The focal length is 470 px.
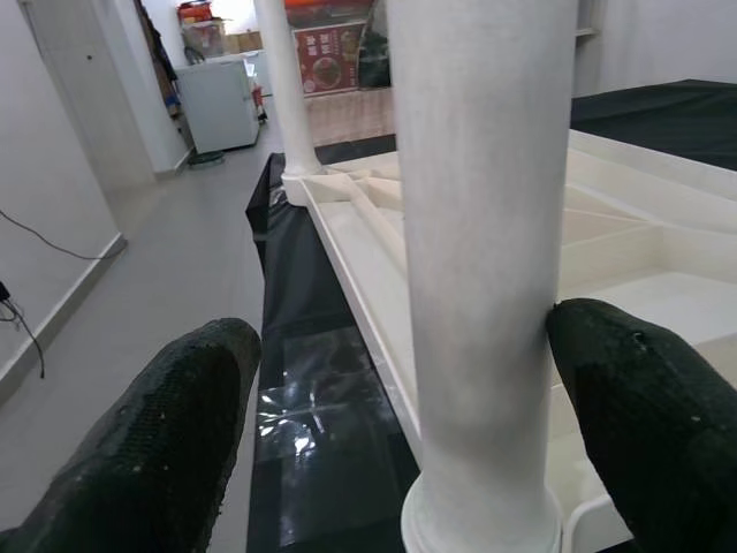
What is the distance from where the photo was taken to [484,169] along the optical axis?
8.6 centimetres

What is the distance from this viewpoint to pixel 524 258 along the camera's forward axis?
0.092 meters

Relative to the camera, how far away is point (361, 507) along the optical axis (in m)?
0.218

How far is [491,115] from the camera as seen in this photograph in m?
0.082

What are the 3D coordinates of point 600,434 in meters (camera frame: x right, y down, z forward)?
(0.037, 0.026, 0.078)

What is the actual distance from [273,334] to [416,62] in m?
0.297

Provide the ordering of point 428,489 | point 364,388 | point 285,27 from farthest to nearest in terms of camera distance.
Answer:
point 285,27 → point 364,388 → point 428,489

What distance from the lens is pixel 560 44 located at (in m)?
0.081

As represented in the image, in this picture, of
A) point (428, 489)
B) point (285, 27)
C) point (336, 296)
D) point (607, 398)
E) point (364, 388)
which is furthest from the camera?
point (285, 27)

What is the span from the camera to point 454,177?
88 mm

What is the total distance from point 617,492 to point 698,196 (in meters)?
0.433

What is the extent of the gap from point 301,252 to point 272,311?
4.02 inches

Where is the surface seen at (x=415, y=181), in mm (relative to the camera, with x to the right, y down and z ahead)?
(8, -18, 93)

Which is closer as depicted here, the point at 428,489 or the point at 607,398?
the point at 607,398

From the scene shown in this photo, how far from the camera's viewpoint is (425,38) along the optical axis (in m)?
0.082

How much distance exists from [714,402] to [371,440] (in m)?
0.210

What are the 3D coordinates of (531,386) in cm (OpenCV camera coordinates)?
(3.4, 2.5, 10.5)

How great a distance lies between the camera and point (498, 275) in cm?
9.3

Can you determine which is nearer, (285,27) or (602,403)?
(602,403)

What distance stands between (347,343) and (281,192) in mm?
377

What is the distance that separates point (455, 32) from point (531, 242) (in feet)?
0.132

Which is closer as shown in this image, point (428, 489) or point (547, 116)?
point (547, 116)

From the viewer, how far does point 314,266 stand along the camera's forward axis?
0.444m
